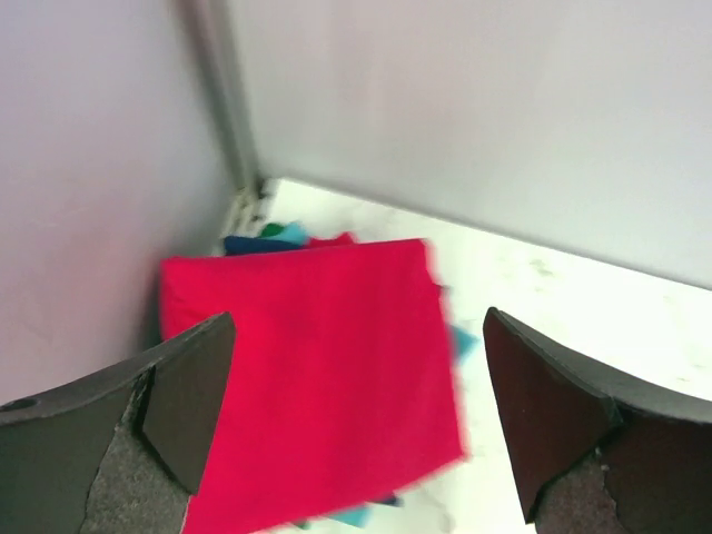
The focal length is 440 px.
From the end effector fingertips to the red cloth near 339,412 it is eight inches.
